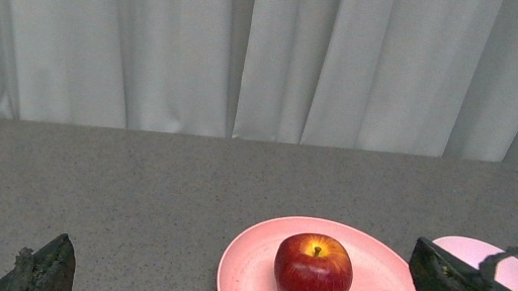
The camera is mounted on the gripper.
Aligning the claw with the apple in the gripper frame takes 97 mm to the right and 204 mm down.
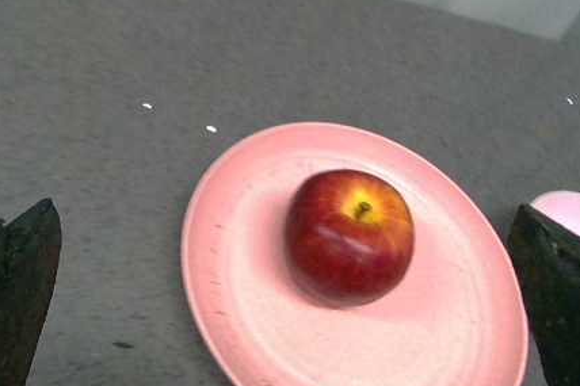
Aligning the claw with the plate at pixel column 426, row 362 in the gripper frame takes 111 mm to the right and 228 mm down.
